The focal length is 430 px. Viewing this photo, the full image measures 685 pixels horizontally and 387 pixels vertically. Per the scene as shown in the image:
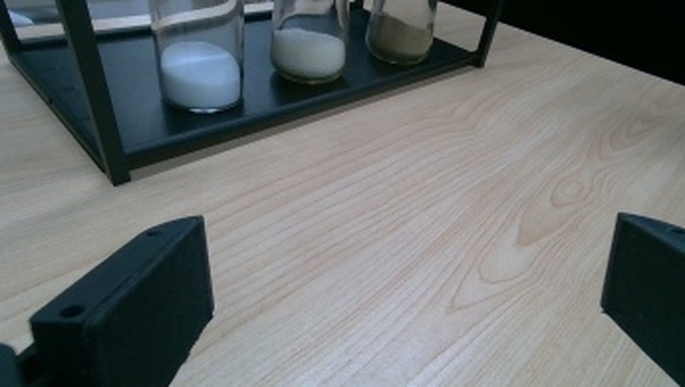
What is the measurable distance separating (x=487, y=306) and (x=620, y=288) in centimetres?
11.9

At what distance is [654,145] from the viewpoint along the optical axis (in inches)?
14.98

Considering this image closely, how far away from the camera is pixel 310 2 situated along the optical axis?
335 millimetres

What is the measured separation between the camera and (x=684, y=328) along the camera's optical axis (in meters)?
0.073

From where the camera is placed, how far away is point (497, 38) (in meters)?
0.586

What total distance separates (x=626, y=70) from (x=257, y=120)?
1.674 feet

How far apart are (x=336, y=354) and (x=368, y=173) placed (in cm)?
13.8

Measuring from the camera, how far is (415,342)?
0.181 meters

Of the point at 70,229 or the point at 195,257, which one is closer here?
the point at 195,257

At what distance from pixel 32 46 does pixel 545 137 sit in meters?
0.433

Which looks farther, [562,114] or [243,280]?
[562,114]

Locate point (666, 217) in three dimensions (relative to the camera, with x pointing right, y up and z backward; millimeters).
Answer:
(225, -16, -287)

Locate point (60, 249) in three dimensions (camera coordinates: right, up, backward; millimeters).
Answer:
(-128, -25, -199)

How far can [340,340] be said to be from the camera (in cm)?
17.7

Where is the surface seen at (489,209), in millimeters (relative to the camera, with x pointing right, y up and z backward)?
(93, -10, -268)

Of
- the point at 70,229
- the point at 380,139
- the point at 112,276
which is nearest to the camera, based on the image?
the point at 112,276

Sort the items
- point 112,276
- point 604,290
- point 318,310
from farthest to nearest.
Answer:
point 318,310, point 604,290, point 112,276

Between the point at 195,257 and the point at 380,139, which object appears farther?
the point at 380,139

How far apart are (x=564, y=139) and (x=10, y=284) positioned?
1.268 feet

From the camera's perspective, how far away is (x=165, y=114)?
30.7 cm

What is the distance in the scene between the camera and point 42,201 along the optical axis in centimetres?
22.3

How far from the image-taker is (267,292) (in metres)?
0.193
